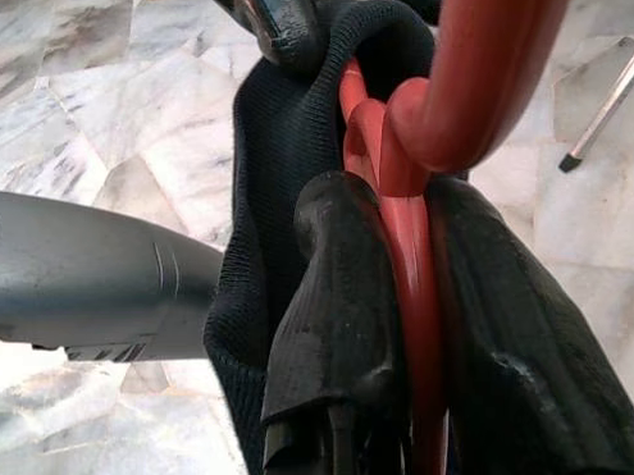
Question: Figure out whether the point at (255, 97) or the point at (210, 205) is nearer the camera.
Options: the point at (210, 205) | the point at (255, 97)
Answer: the point at (255, 97)

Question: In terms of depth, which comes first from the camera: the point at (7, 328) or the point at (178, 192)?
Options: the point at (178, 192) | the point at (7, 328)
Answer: the point at (7, 328)

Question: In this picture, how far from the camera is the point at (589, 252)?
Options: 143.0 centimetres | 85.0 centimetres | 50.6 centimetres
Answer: 85.0 centimetres

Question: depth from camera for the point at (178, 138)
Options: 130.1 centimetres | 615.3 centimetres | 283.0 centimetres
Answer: 130.1 centimetres

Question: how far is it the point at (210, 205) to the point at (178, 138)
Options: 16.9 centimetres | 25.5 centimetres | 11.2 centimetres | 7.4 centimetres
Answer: 25.5 centimetres

